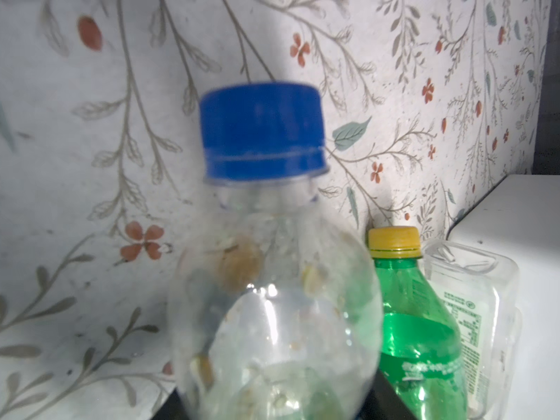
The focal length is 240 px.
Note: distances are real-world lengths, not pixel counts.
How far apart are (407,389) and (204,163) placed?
143 millimetres

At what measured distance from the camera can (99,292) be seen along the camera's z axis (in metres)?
0.08

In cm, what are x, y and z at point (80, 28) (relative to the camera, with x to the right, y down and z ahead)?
(-5.8, -4.9, 6.9)

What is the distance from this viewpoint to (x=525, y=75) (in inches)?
11.82

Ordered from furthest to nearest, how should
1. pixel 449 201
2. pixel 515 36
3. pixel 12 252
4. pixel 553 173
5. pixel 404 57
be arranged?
pixel 553 173
pixel 515 36
pixel 449 201
pixel 404 57
pixel 12 252

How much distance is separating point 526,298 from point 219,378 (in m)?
0.26

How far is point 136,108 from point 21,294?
0.207 ft

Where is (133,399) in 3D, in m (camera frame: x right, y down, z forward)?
(-0.058, 0.071, 0.094)

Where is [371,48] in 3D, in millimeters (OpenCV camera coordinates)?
(53, -88, 136)

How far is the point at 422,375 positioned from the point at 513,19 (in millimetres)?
342

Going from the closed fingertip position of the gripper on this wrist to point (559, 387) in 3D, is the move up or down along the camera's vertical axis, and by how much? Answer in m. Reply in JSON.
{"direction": "down", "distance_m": 0.090}

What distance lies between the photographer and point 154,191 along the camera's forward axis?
0.09 m

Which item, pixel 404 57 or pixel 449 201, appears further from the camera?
pixel 449 201

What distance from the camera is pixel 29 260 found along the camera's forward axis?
0.07 meters

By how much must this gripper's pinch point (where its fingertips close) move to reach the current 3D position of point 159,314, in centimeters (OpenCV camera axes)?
(-4.8, -1.2, 0.0)

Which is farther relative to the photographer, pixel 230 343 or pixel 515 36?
pixel 515 36

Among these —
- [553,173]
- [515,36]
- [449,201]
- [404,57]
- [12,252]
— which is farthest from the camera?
[553,173]

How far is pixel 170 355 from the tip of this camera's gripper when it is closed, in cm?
4.7

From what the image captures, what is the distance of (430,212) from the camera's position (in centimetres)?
21.2

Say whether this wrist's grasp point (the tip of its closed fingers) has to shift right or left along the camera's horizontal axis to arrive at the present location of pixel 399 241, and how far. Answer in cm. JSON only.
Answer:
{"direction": "right", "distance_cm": 7.2}

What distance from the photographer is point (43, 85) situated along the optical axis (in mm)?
66

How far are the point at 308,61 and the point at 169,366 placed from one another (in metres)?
0.14

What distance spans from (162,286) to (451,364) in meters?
0.14

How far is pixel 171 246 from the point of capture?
93 millimetres

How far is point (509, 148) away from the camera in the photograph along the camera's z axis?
0.31m

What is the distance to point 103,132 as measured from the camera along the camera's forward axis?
75 mm

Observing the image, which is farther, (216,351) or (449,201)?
(449,201)
